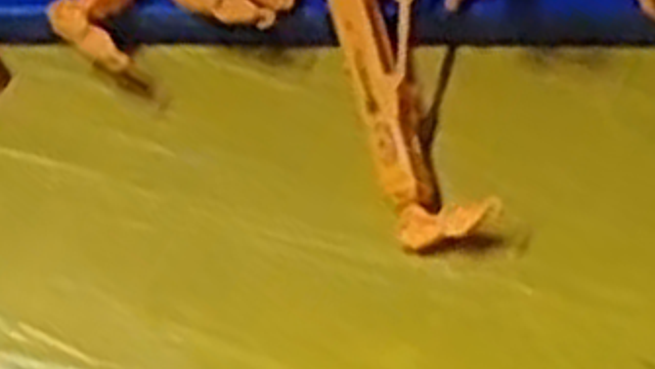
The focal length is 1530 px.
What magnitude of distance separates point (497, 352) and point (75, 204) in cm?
12.8

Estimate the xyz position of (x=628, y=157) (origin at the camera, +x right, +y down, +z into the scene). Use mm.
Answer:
(87, -8, 447)

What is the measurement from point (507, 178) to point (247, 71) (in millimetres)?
86

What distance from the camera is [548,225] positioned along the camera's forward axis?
1.427 feet

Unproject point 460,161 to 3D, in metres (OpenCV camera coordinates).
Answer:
(0.039, -0.007, 0.446)

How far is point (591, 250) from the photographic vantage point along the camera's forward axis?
42.9 centimetres

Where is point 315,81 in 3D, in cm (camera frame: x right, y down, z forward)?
(-0.4, -3.1, 46.4)

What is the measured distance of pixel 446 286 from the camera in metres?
0.422

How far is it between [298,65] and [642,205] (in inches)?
4.36

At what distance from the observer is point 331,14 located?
17.93 inches

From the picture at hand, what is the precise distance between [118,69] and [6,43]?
1.82 inches

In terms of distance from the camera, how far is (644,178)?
1.452 feet

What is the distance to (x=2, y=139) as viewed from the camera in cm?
45.4

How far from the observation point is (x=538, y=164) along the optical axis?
0.447m

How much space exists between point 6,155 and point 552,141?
161 millimetres

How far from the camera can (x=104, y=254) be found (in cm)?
43.0

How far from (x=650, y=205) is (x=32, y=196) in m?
0.177

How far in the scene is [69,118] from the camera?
45.9 centimetres

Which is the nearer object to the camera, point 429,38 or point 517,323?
point 517,323
